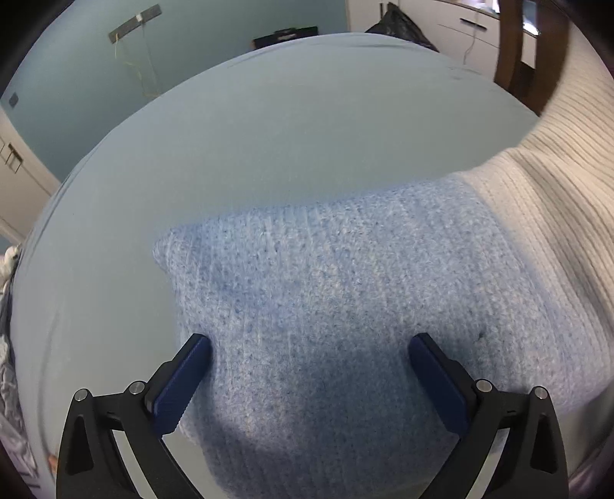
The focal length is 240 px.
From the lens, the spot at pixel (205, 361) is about 11.8 cm away.
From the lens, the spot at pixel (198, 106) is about 27.9 cm away.
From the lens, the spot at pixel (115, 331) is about 14.9 cm away.
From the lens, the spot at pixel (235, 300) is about 14.0 cm away.
